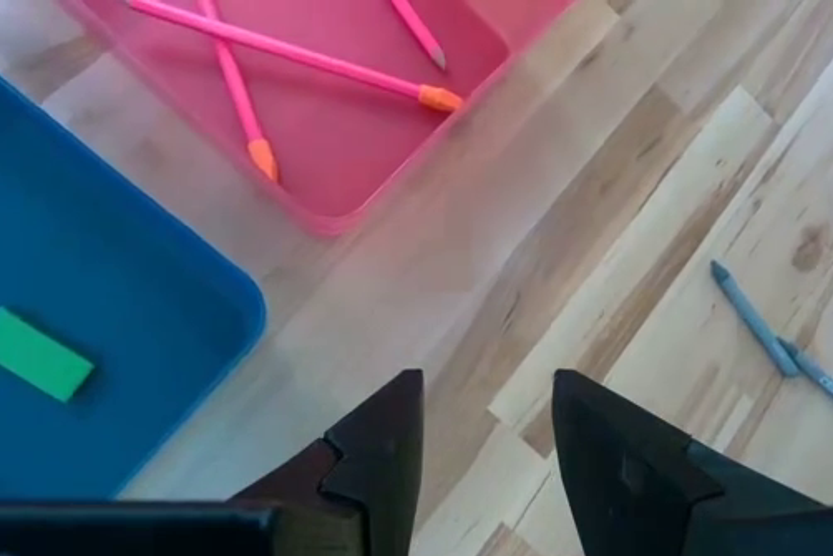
**Question:** How far must the fingertips go to be at the green eraser?
**Answer:** about 234 millimetres

